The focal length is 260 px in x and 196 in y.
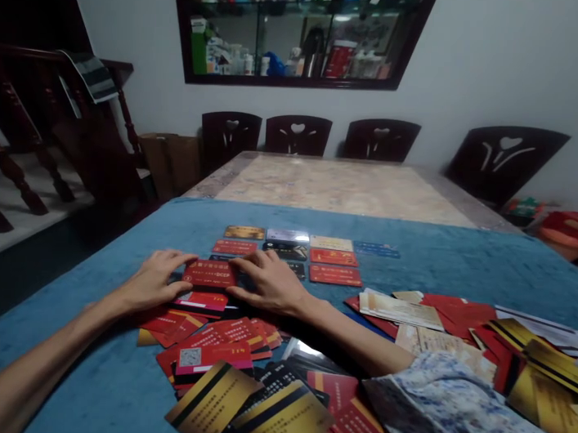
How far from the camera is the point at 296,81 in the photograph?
1812 mm

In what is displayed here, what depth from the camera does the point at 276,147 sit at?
5.883ft

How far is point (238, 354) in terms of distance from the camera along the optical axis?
0.880 ft

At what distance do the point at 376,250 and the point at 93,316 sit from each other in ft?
1.704

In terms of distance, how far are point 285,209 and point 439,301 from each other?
0.428m

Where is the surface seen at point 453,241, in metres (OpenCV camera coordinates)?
(0.370, 0.082, 0.668)

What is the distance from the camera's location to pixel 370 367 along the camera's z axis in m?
0.264

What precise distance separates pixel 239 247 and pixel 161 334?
257mm

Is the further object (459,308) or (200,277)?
(459,308)

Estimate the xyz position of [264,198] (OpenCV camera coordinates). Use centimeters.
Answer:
(-7.8, -6.9, 78.5)

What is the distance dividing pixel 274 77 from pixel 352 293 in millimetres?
1911

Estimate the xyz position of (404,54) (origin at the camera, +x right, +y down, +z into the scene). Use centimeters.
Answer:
(58.6, -114.2, 170.1)

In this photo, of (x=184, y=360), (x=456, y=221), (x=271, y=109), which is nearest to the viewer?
(x=184, y=360)

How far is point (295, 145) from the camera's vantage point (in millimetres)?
1818

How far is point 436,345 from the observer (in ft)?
1.121

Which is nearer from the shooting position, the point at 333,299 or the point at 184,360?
the point at 184,360

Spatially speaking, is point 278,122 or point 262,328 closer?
point 262,328

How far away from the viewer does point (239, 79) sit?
1808 millimetres

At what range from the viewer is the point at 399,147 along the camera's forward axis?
184.8cm

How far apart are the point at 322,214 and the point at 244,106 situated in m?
1.536

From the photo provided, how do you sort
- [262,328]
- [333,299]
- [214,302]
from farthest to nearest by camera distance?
[333,299] → [214,302] → [262,328]

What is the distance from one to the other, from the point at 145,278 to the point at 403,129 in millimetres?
1916

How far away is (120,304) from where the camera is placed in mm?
250
